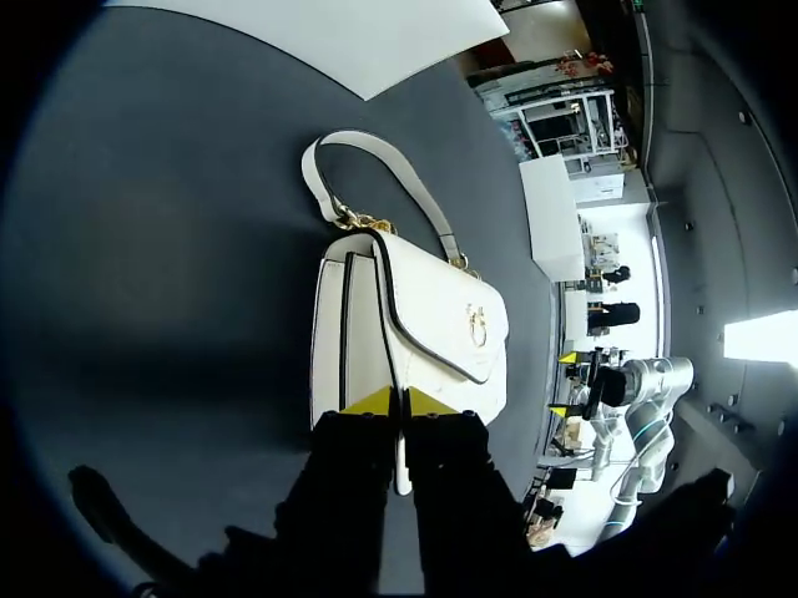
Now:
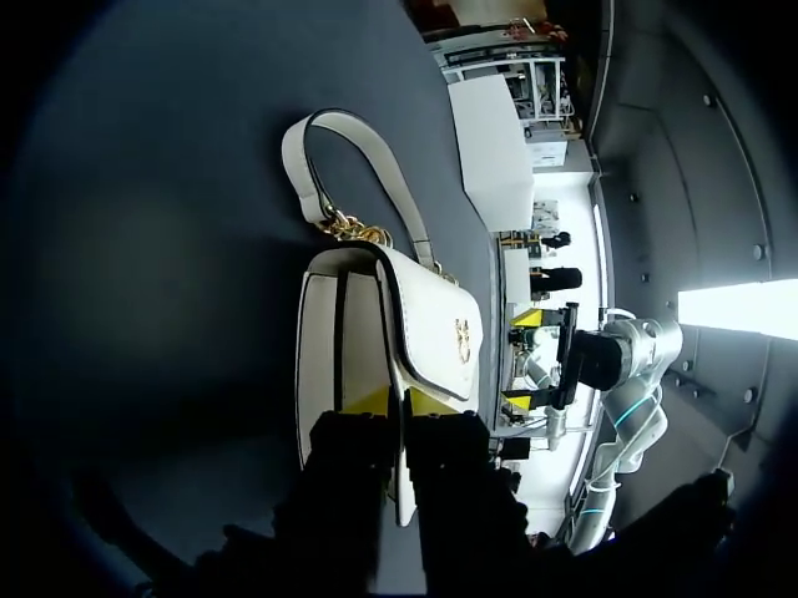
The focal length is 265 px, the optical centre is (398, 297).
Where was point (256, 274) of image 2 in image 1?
moved
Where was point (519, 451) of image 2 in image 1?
[564, 481]
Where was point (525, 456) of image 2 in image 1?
[569, 486]
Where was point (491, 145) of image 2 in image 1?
[554, 219]
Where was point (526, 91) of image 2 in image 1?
[582, 125]
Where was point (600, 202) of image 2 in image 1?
[657, 233]
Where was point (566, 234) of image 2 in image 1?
[626, 268]
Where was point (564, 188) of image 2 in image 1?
[623, 221]
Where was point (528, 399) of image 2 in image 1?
[565, 411]
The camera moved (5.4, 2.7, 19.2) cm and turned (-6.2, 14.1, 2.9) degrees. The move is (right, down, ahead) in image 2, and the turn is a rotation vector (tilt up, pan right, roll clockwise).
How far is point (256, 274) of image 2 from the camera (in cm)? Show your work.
In image 1: it moved, so can't triangulate
Estimated depth: about 10.9 cm
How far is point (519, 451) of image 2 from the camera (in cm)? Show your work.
In image 1: (564, 481)
Lens distortion: too large to triangulate
Estimated depth: about 173.6 cm
